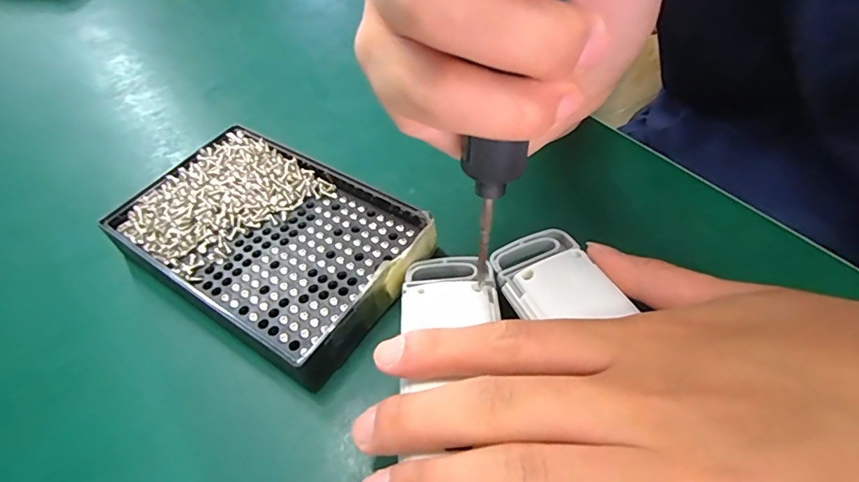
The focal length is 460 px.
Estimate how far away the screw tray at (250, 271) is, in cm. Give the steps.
Endpoints: (169, 170), (377, 322)
Real span ≈ 12.6 cm
Apparent span = √((377 − 169)² + (322 − 170)²) = 258 px
Depth = focal length × real span / apparent span = 460 × 12.6 / 258 = 22.5 cm
